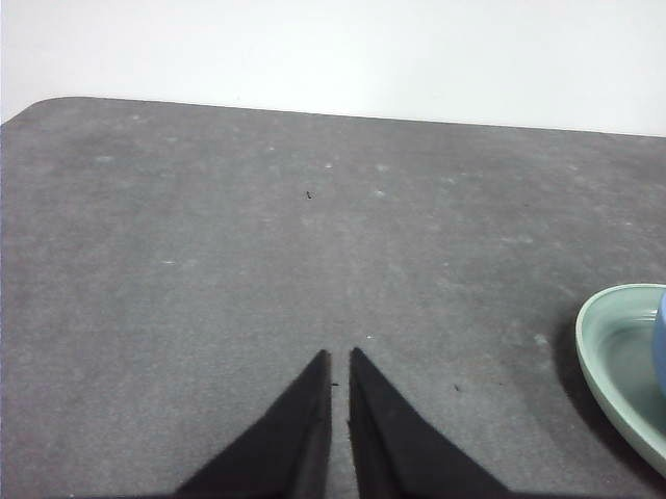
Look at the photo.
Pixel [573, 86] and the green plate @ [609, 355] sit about 55.9 cm from each other.
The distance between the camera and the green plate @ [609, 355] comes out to 31.7 cm.
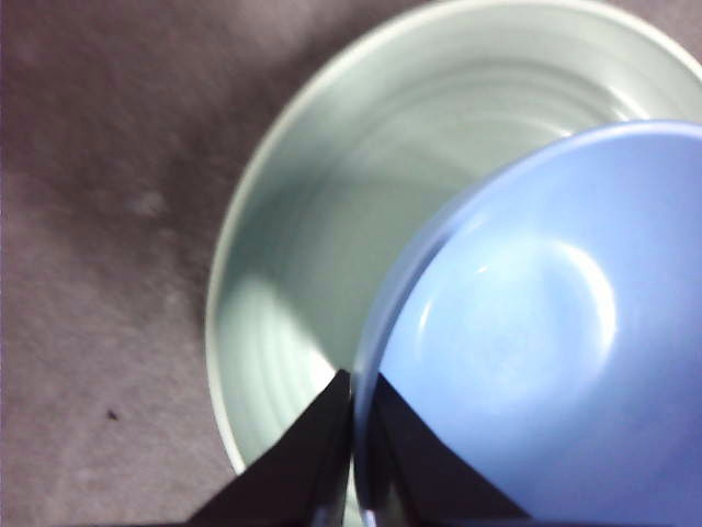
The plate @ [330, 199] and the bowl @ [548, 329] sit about 9.0 cm from each other.
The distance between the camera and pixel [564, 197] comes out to 15.0 cm.
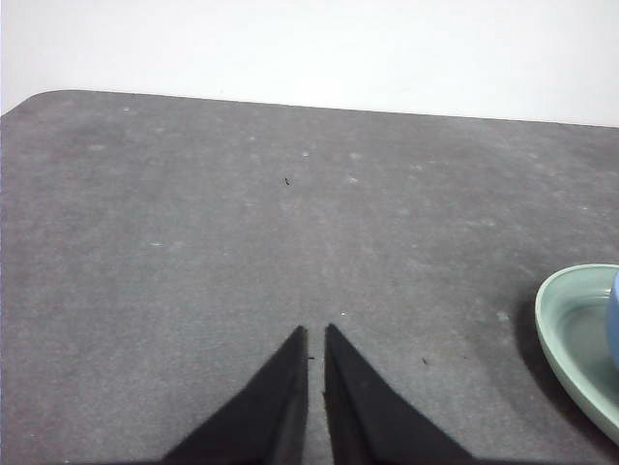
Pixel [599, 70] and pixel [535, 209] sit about 42.8 cm from each other.
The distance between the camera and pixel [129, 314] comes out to 28.5 cm.
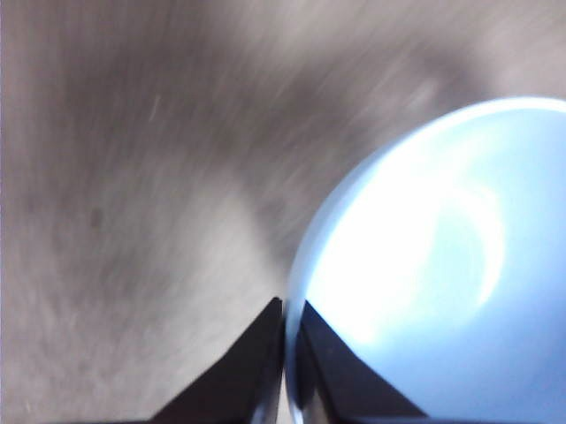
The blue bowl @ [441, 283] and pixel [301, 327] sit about 9.9 cm from each other.
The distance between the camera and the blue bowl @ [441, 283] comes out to 17.7 cm.
